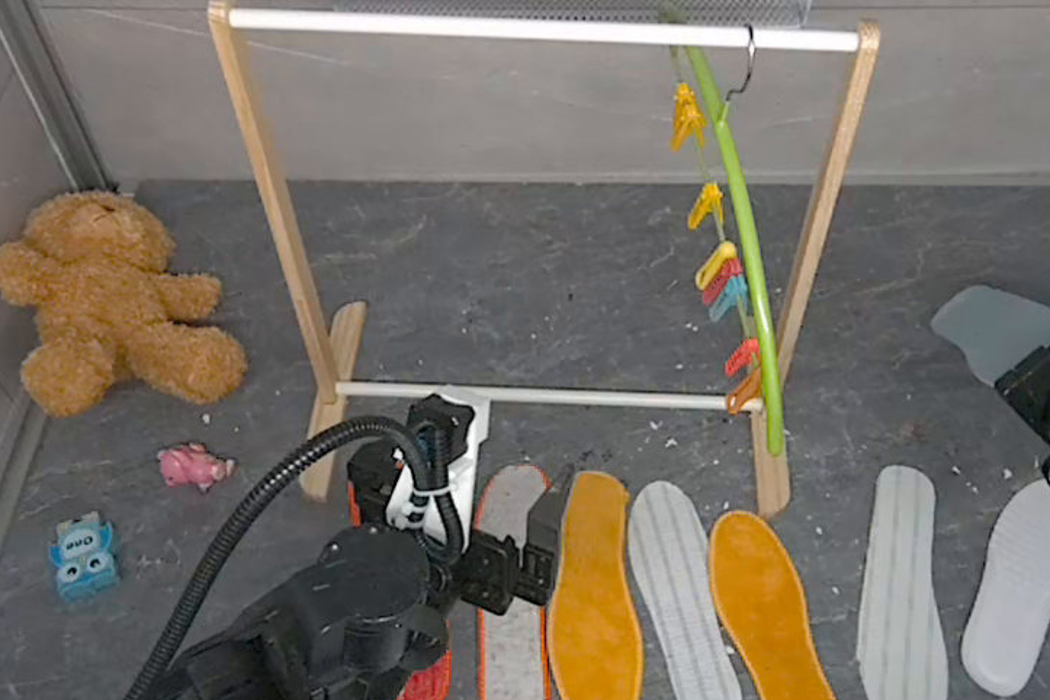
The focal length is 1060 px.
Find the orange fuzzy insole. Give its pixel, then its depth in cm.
(761, 594), 91.4 cm
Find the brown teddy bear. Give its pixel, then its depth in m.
(99, 279), 1.041 m
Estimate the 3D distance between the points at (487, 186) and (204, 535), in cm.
49.9
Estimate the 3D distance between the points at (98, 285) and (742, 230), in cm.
65.1
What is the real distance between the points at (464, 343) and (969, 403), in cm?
51.0
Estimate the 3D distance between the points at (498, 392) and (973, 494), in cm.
45.9
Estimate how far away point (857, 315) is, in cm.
111.8
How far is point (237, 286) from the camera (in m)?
1.136
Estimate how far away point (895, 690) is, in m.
0.868
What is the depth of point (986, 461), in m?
1.008
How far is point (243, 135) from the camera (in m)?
0.766
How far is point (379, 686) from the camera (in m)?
0.566
